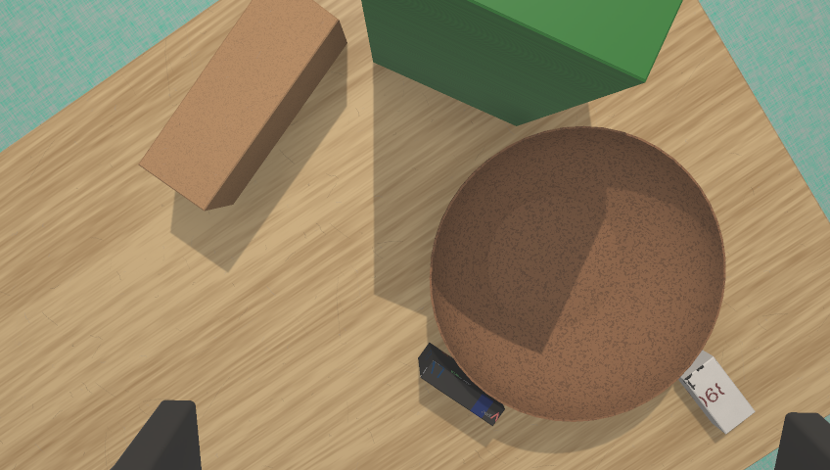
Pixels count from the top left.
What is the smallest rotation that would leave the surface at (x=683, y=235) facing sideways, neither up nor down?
Approx. 34 degrees.
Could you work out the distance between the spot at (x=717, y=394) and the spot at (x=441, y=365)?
Approx. 21 cm.
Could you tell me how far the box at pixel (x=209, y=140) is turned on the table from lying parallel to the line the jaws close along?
Approx. 55 degrees.
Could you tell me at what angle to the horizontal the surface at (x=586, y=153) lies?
Approx. 51 degrees.
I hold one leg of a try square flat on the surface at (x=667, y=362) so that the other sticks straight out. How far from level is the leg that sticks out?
Approx. 18 degrees.
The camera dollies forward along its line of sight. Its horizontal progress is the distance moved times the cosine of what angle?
Approx. 84 degrees.
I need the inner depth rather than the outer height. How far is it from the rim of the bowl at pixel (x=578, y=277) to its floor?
Approx. 6 cm.
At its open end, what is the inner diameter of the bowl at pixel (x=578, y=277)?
Approx. 19 cm.
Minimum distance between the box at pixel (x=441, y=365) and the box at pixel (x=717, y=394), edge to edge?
Approx. 14 cm.
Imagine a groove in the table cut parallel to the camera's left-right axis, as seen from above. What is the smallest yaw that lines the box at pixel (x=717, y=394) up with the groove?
Approx. 51 degrees.
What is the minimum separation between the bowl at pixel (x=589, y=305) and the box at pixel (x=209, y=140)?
Approx. 12 cm.
